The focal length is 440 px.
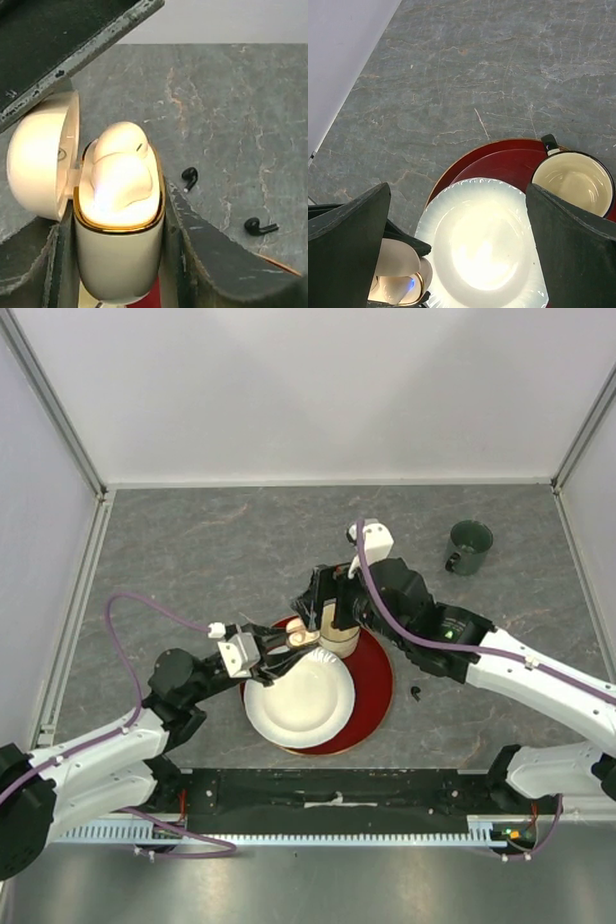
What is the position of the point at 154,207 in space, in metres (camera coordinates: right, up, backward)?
(0.000, -0.012, -0.105)

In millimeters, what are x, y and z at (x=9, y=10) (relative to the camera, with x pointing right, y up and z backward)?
(-35, 35, -103)

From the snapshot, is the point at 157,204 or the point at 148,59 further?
the point at 148,59

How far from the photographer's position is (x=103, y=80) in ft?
2.348

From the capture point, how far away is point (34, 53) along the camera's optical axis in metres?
0.106

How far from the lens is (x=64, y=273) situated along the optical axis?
9.0 centimetres

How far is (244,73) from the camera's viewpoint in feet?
2.155

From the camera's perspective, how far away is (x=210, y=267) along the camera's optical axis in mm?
81

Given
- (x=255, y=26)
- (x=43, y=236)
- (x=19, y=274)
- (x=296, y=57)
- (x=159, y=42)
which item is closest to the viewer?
(x=19, y=274)

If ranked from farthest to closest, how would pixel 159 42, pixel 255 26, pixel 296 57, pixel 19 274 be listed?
pixel 159 42, pixel 255 26, pixel 296 57, pixel 19 274

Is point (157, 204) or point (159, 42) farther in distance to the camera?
point (159, 42)

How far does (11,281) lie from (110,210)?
0.034 metres

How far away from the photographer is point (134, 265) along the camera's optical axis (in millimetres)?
104

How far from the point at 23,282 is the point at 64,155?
4.3 centimetres

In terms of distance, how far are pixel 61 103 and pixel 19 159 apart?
2.0 centimetres

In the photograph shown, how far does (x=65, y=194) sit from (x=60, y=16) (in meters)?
0.043

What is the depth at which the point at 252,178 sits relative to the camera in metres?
0.486

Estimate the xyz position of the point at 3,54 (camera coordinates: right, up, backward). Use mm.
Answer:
(-38, 25, -107)

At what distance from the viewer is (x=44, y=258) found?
3.33 inches

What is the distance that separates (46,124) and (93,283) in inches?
1.58

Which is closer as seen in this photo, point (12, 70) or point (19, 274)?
point (19, 274)

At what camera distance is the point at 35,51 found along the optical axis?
10.6 centimetres

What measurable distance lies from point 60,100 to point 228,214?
36.2 centimetres
